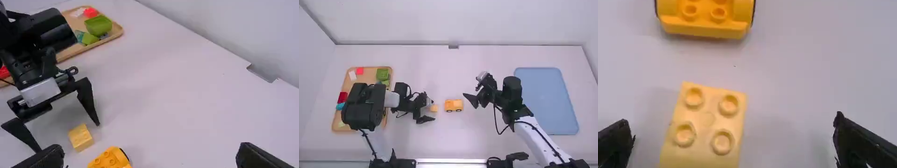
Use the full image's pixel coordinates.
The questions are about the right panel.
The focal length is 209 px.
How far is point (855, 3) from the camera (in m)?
0.17
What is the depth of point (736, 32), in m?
0.12
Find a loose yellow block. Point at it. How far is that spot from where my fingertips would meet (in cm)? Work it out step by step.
Where the fingertips would meet: pixel (733, 130), depth ≈ 9.5 cm
Loose yellow block: pixel (705, 129), depth ≈ 8.8 cm
Ahead = object depth - fingertip depth = 8.8 - 9.5 = -0.7 cm
Right of the fingertips ≈ -1.2 cm
Down from the fingertips ≈ -0.3 cm
Total distance = sqrt(ahead^2 + right^2 + down^2) = sqrt((-0.7)^2 + (-1.2)^2 + (-0.3)^2) = 1.4 cm
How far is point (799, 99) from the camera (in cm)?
12.5
